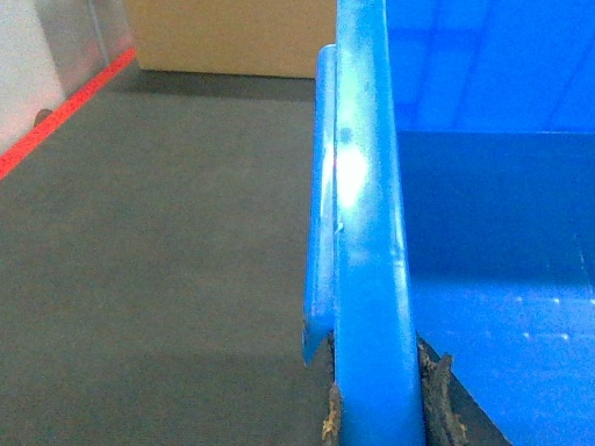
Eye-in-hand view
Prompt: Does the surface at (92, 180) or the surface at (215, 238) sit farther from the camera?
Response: surface at (92, 180)

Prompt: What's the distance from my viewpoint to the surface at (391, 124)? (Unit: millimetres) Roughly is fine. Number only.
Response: 118

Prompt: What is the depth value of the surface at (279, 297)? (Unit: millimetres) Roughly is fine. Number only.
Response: 469

